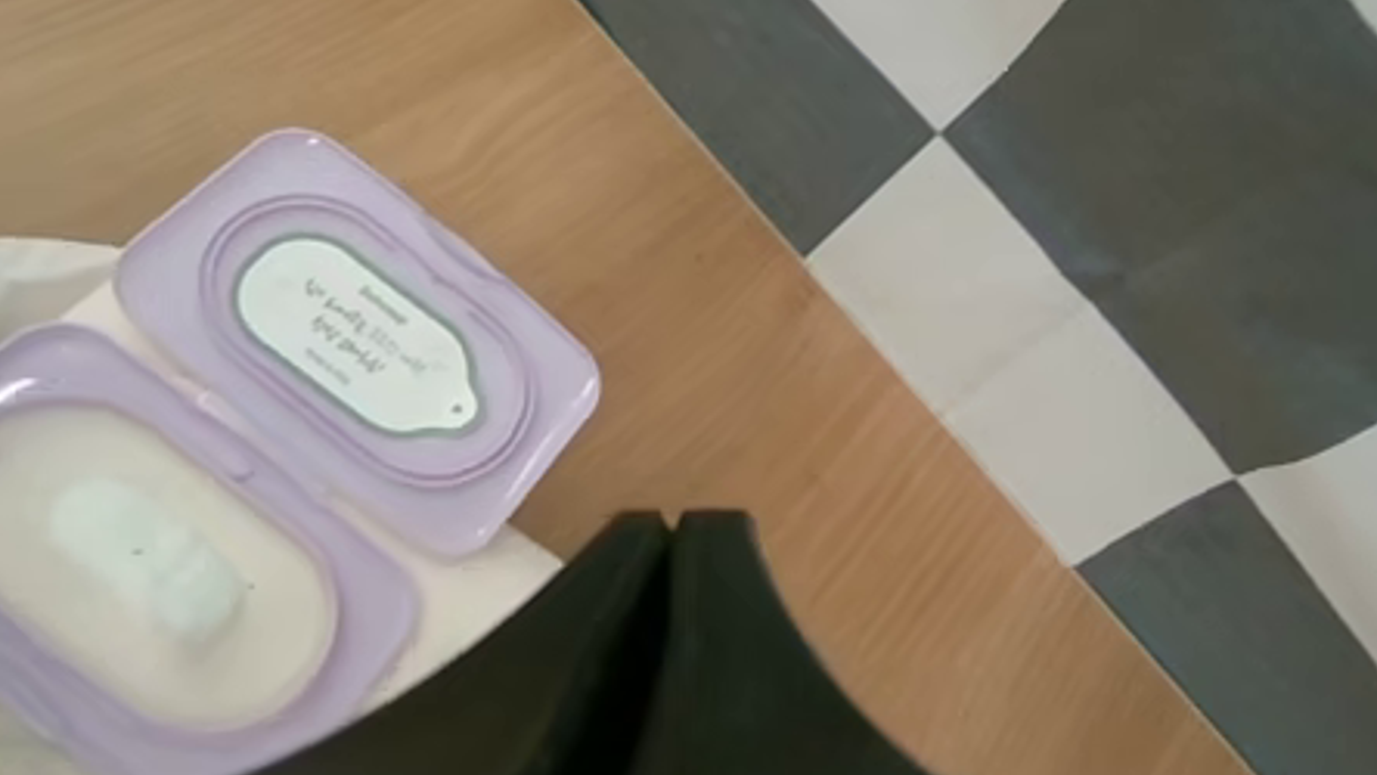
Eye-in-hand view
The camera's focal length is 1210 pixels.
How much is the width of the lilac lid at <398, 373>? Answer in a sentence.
It measures about 2.7 in.

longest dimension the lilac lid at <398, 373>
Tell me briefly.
close to 4.3 in

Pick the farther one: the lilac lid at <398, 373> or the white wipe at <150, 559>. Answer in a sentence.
It would be the lilac lid.

